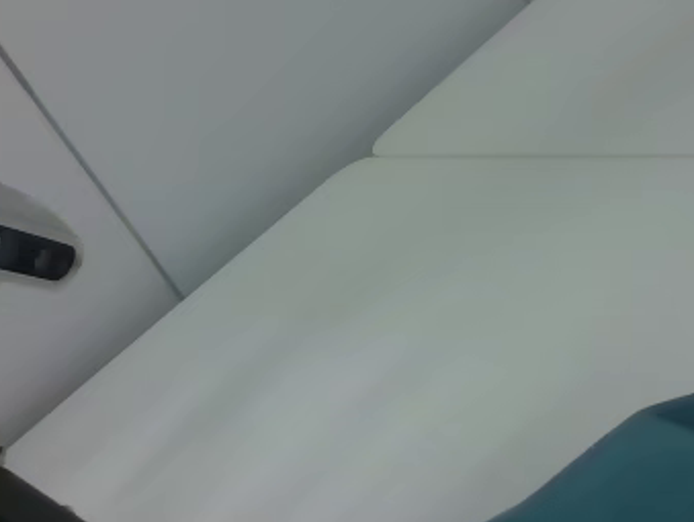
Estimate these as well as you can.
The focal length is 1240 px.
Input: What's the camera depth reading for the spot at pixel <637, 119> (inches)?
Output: 28.5 inches
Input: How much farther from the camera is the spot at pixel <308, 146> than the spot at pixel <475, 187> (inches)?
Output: 8.3 inches
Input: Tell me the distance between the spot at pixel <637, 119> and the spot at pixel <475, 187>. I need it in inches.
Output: 4.3 inches
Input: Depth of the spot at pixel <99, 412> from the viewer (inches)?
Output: 32.7 inches
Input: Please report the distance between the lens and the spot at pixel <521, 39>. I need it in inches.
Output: 38.2 inches
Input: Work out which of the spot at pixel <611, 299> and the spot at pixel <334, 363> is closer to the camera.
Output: The spot at pixel <611, 299>
